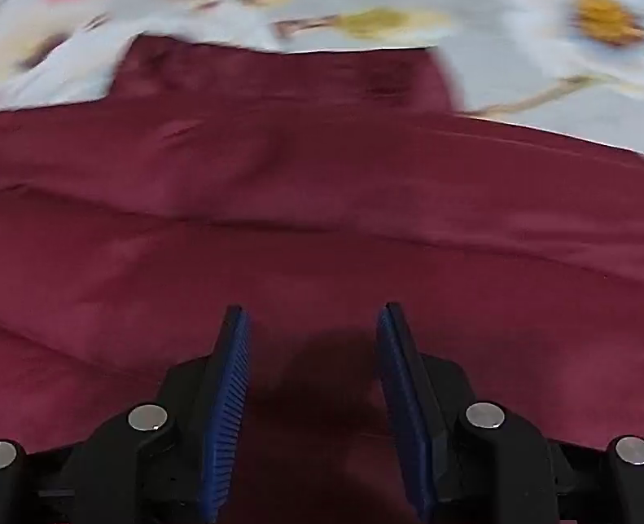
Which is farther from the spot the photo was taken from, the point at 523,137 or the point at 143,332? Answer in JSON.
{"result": "point at 523,137"}
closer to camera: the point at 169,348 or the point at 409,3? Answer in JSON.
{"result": "point at 169,348"}
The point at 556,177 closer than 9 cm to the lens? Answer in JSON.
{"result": false}
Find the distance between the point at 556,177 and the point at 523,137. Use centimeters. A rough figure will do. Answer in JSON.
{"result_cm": 2}
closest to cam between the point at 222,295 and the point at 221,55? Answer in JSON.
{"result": "point at 222,295"}
